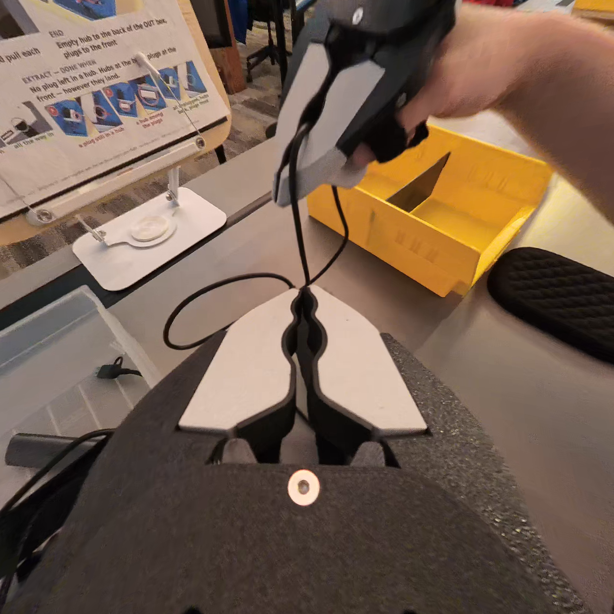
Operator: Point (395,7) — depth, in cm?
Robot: 12.5 cm
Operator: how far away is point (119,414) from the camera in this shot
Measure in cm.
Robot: 28.7 cm
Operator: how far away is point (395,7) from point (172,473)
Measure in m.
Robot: 0.207 m
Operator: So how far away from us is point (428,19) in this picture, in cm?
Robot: 12.1 cm
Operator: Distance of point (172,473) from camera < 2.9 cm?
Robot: no
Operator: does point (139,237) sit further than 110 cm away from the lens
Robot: no
